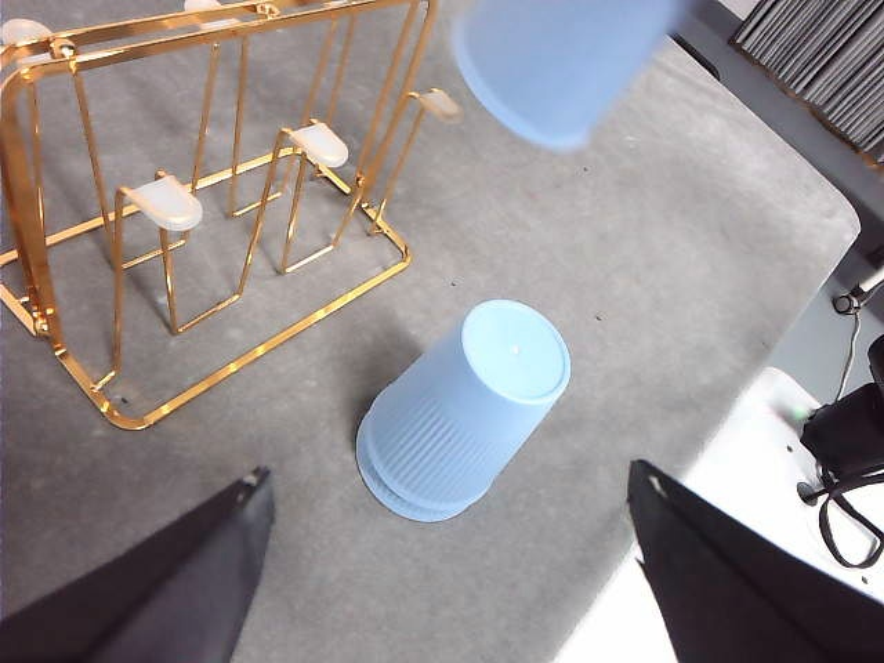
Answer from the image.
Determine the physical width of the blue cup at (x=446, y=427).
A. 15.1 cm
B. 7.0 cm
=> B.
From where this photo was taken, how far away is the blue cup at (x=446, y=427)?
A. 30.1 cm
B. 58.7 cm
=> A.
